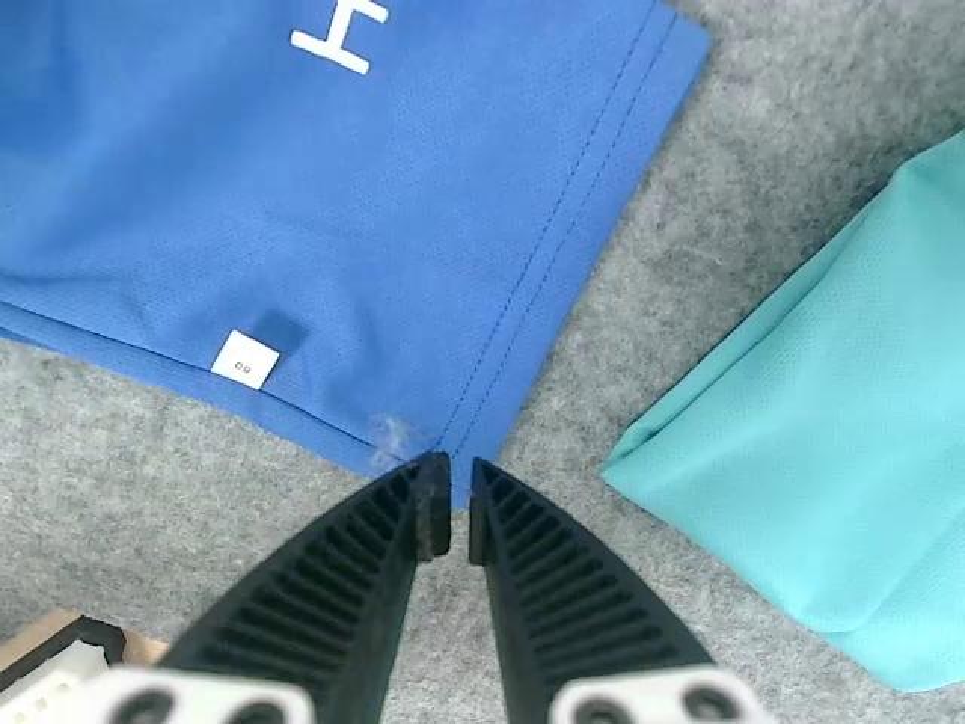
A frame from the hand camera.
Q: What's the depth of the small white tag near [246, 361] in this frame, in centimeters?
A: About 20.4 cm.
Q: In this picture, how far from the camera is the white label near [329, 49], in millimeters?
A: It's 176 mm away.
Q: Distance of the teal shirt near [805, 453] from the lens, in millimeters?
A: 200 mm.
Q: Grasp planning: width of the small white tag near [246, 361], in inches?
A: Best guess: 0.6 in.
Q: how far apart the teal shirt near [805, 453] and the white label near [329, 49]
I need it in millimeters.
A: Looks like 173 mm.
